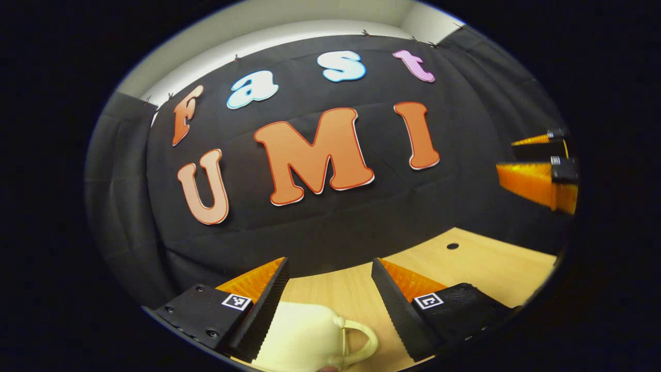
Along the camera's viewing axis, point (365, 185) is 59.7 cm out.
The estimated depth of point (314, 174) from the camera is 59.1 cm.
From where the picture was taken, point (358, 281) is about 55.6 cm away.
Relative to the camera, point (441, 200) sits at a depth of 61.2 cm.
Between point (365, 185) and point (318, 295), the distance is 52.1 cm.
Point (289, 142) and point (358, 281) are 66.5 cm apart.
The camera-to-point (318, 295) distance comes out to 51.8 cm.
